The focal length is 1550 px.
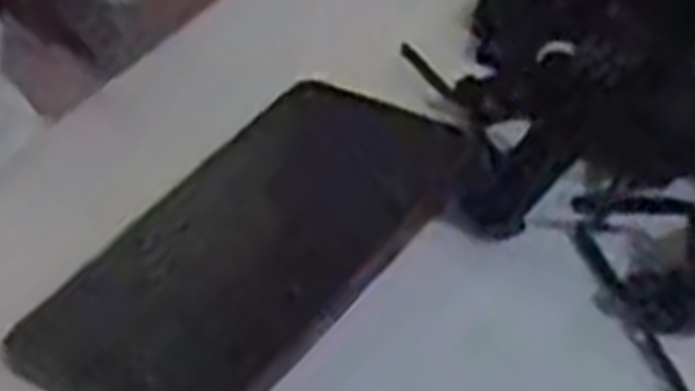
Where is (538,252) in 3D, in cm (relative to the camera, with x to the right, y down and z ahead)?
(6.0, 1.8, 48.8)

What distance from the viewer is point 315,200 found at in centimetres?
51.4

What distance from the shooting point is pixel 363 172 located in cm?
52.3

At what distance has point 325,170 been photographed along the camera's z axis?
1.718 ft

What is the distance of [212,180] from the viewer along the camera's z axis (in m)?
0.52

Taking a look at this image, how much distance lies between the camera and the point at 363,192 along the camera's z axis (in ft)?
1.69

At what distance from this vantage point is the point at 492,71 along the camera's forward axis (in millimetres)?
553

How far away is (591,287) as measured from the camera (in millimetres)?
480

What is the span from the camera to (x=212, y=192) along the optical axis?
51.4cm

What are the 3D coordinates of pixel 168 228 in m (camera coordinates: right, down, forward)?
(-0.058, 0.011, 0.500)

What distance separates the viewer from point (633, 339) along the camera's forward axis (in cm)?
46.5
